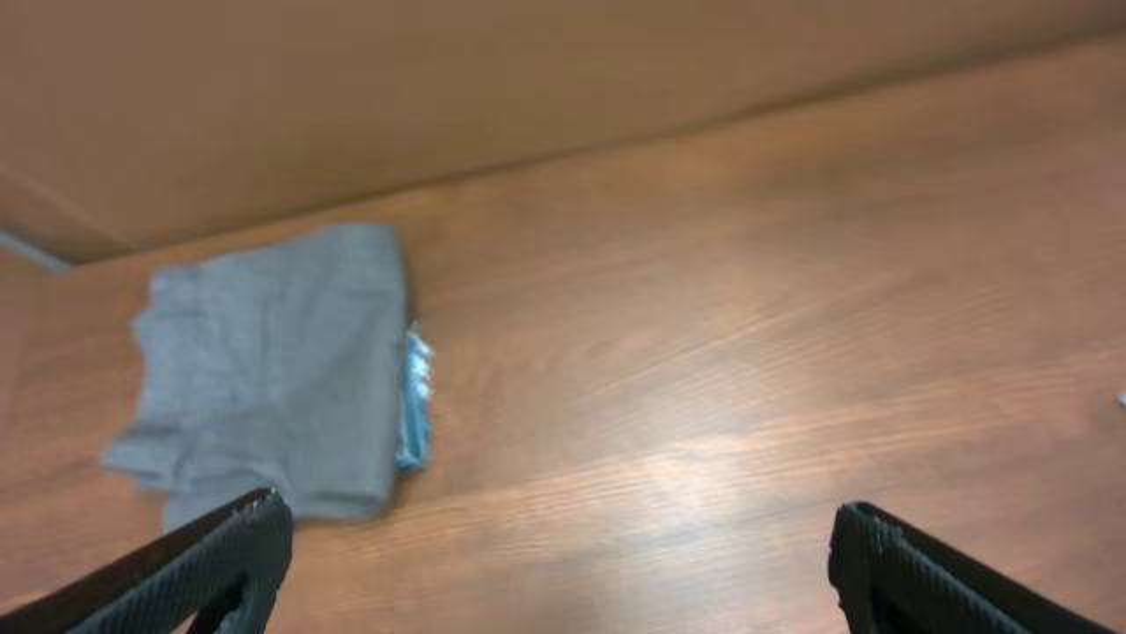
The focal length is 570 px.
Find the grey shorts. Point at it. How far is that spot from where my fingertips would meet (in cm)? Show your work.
Where the fingertips would meet: pixel (559, 521), depth: about 9.5 cm
Grey shorts: pixel (280, 381), depth: about 54.6 cm
Ahead = object depth - fingertip depth = 54.6 - 9.5 = 45.1 cm
Right of the fingertips: about -27.3 cm
Down from the fingertips: about 2.7 cm
Total distance = sqrt(ahead^2 + right^2 + down^2) = sqrt(45.1^2 + (-27.3)^2 + 2.7^2) = 52.8 cm
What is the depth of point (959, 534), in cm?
49.4
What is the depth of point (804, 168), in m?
0.670
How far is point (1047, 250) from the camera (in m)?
0.600
